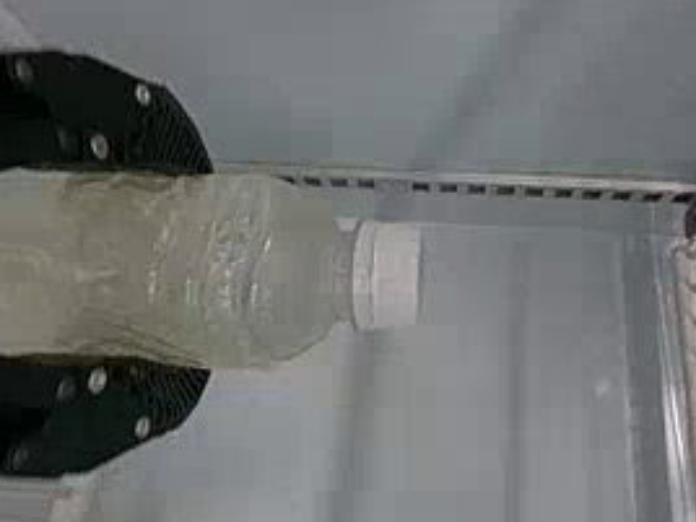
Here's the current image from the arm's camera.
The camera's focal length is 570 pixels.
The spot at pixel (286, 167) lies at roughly 0.292 meters from the camera.
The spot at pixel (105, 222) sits 0.150 meters from the camera.
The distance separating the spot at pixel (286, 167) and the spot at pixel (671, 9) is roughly 0.184 meters.
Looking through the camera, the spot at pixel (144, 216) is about 0.150 meters away.
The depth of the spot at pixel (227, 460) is 0.281 meters.
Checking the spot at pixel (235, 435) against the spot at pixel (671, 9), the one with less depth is the spot at pixel (671, 9).
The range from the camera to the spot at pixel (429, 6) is 0.187 meters.
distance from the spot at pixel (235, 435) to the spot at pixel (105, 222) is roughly 0.166 meters
